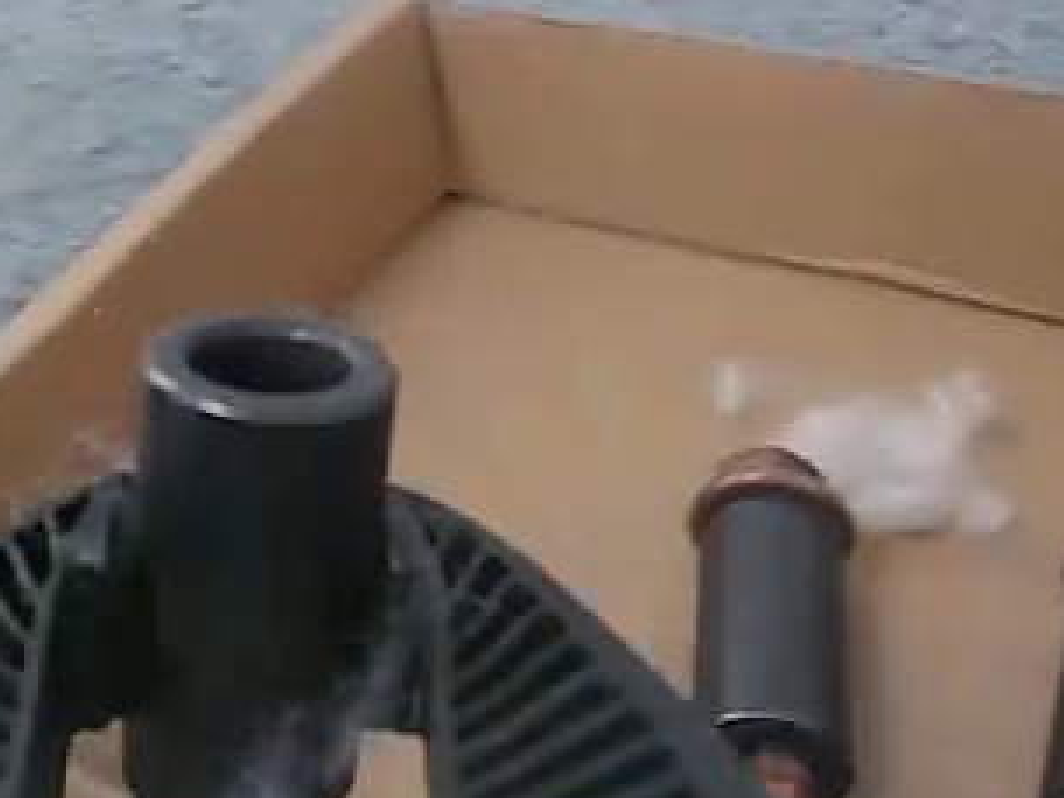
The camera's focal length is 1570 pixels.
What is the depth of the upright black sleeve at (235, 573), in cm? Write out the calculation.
Real size ≈ 1.7 cm
Edge pixels: (151, 570), (386, 580)
Size in pixels = √((386 - 151)² + (580 - 570)²) = 235 px
Distance = focal length × real size / size in pixels = 1570 × 1.7 / 235 = 11.4 cm
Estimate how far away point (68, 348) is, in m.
0.22
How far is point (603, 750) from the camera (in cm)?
9.3
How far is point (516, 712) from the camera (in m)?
0.10
